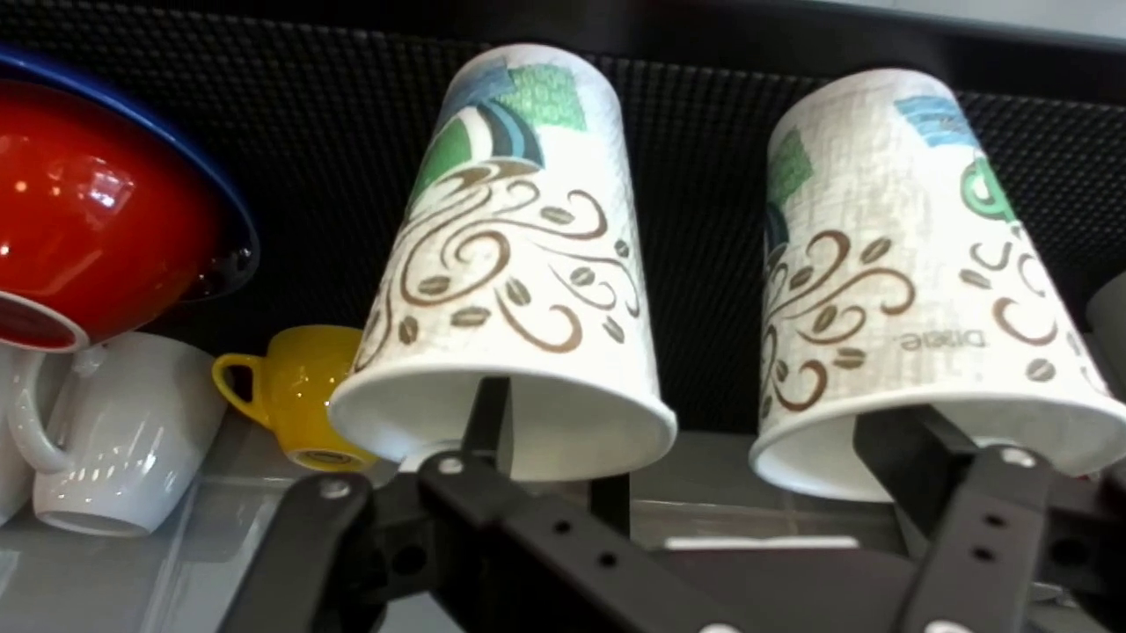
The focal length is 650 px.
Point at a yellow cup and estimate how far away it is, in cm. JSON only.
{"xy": [312, 396], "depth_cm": 33.7}
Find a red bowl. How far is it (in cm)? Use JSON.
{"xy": [106, 210], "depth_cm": 20.5}
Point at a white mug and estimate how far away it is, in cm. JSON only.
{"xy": [131, 430], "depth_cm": 34.6}
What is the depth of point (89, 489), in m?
0.332
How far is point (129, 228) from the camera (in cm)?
21.1
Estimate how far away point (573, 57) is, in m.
0.192
